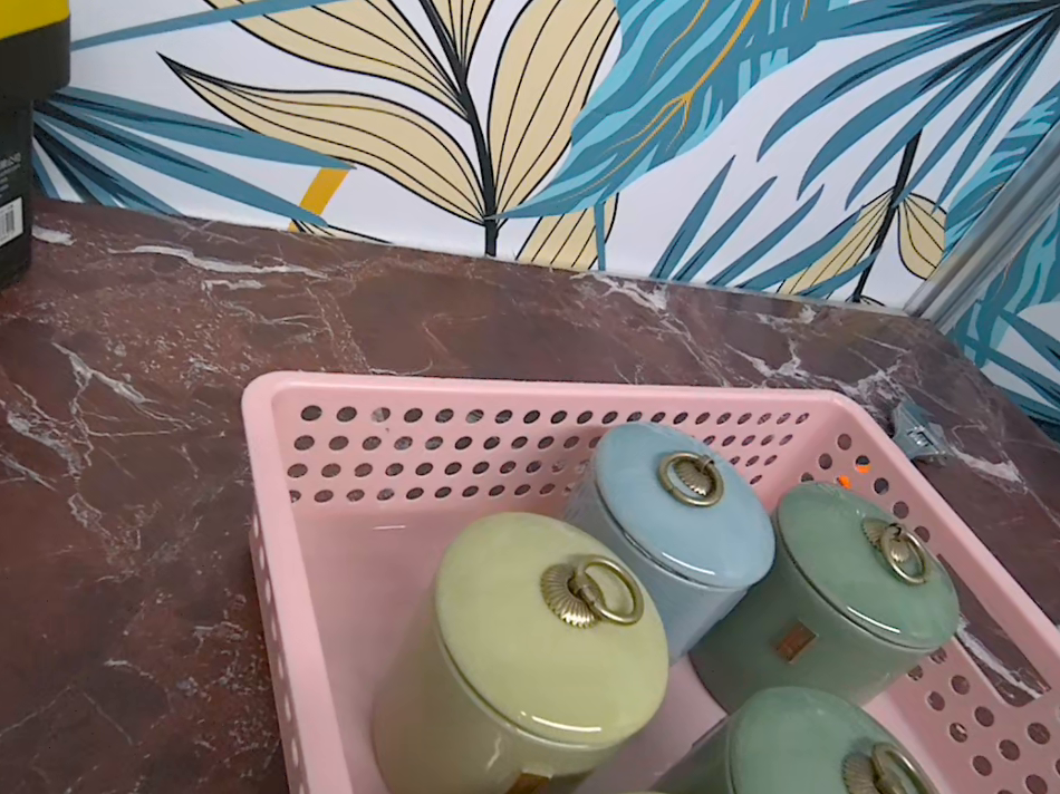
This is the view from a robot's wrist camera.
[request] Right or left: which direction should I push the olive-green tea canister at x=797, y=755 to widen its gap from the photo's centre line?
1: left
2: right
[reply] 2: right
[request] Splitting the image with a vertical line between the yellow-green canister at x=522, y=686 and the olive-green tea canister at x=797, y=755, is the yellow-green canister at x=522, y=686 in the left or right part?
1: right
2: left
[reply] 2: left
